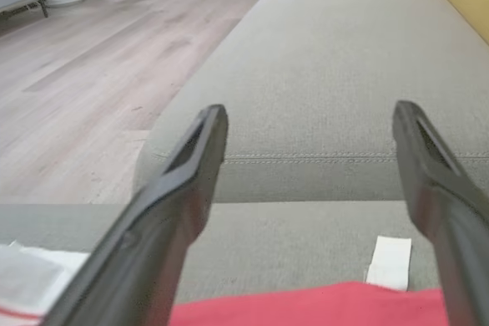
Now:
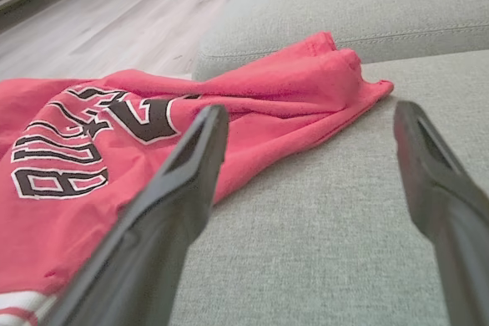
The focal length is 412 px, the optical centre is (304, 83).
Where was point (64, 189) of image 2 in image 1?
out of view
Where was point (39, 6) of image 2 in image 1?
[2, 29]
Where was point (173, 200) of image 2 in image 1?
on the gripper
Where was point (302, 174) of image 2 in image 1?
out of view
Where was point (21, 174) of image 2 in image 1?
out of view
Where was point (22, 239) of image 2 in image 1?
out of view
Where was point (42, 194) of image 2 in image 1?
out of view
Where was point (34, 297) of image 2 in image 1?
out of view
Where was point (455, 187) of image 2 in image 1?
on the gripper
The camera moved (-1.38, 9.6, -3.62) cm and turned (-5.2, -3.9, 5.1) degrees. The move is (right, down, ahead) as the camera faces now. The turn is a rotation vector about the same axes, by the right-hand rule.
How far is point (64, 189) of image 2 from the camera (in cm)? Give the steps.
Match in image 1: out of view, so can't triangulate
Estimated depth: about 26.4 cm
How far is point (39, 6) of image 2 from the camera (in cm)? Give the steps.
Match in image 1: (2, 29)
Lens distortion: too large to triangulate
Estimated depth: about 264.5 cm
